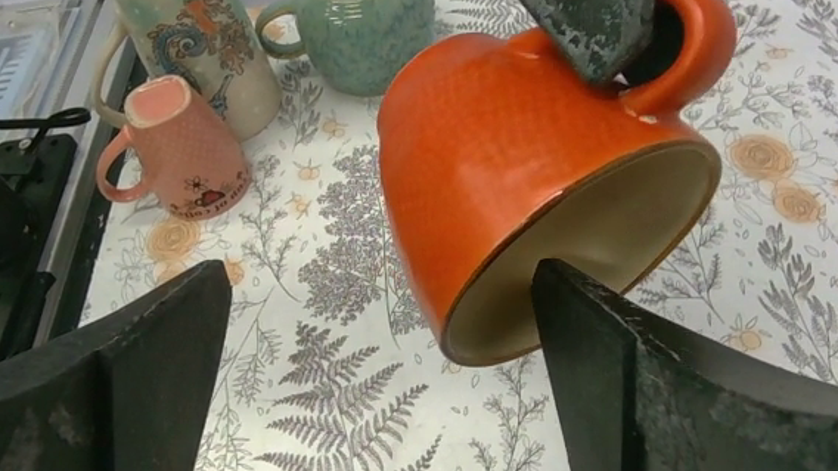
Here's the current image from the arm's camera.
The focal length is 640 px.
If the photo were flipped upside down, which of the teal mug at pixel column 366, row 12 or the pink mug at pixel column 173, row 143 would end up nearer the top edge?
Answer: the pink mug
Laying a cloth over one half of the frame, left or right, which half leaves the pink mug at pixel column 173, row 143 uncovered?
Answer: right
If the tall mug at pixel column 179, row 27 stays put and the orange mug at pixel column 505, row 158 is nudged sideways toward it, is the orange mug at pixel column 505, row 158 nudged left or right?
Answer: left
Suppose one were moved onto the camera's line of sight to the other, both keeping their distances. Which of the orange mug at pixel column 505, row 158 or the tall mug at pixel column 179, row 27 would do the blocking?
Answer: the orange mug
If someone viewed this photo upside down, would the pink mug at pixel column 173, row 143 look higher than the teal mug at pixel column 366, row 12 to them?
Answer: yes
If the image were rotated 180 degrees, which side would the pink mug at pixel column 173, row 143 be on, left or right?
Answer: right
